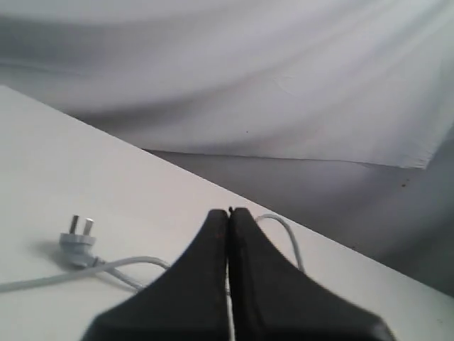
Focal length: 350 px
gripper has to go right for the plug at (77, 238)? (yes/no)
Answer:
No
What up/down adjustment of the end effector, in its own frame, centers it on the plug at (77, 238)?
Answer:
Down: 5.4 in
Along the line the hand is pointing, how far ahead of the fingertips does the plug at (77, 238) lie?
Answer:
Around 8.3 in
